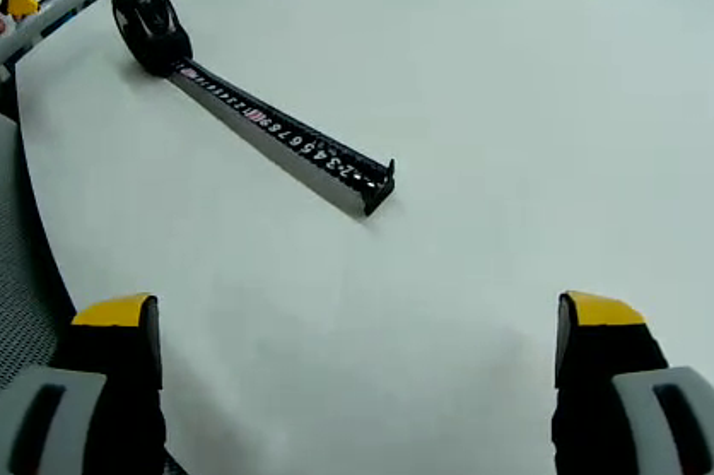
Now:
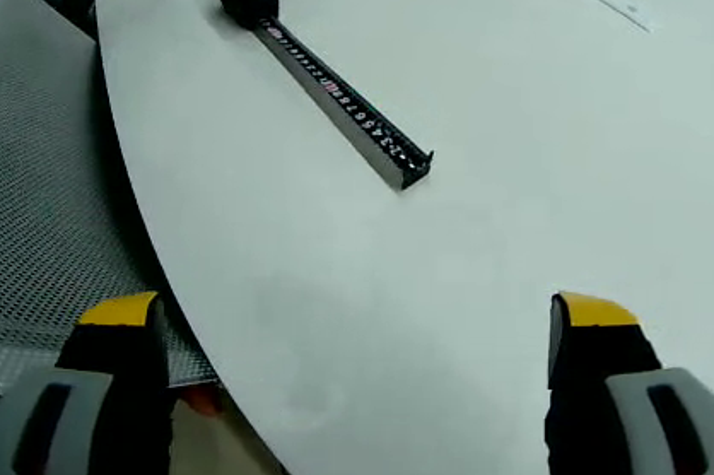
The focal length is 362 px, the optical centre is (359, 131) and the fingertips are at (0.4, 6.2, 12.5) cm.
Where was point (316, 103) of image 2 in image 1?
[244, 138]
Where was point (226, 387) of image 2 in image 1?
out of view
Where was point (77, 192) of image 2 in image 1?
[5, 287]
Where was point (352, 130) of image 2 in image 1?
[291, 160]
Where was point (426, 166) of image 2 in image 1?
[388, 181]
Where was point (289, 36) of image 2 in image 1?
[204, 73]
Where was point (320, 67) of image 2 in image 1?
[241, 98]
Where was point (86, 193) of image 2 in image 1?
[17, 290]
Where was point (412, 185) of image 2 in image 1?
[376, 208]
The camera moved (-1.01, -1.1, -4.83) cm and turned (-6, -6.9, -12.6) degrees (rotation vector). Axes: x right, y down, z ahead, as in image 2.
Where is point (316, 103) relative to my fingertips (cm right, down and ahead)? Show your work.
Match in image 1: (244, 138)
Lens distortion: small
Without the rotation = (244, 138) rotated by (6, 6.9, 12.6) degrees = (295, 81)
Parallax in y = 81 - 103 = -22 px
Pixels from centre = 81 - 131 = -50 px
Depth = (focal length * move down - pixels from centre * move ahead) / parallax = (362 * (-1.1) - (-50) * (-4.83)) / (-22) = (-398.2 - 241.5) / (-22) = -639.7 / (-22) = 29.1 cm
Right of the camera = (x - centre x) * depth / focal length = (316 - 359) * 29.1 / 362 = -3.5 cm
Down from the camera = (y - centre y) * depth / focal length = (103 - 131) * 29.1 / 362 = -2.3 cm
Offset = (right, down, depth) - fingertips = (-3.5, -2.3, 29.1) - (0.4, 6.2, 12.5) = (-3.9, -8.5, 16.6) cm
Between the fingers? no
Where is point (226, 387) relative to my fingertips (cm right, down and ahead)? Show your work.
Match in image 1: out of view, so can't triangulate
Estimated depth ~ 15.6 cm
Right of the camera ~ -7.5 cm
Down from the camera ~ 14.4 cm
Offset = (right, down, depth) - fingertips = (-7.5, 14.4, 15.6) - (0.4, 6.2, 12.5) = (-7.9, 8.2, 3.1) cm
Between the fingers? no
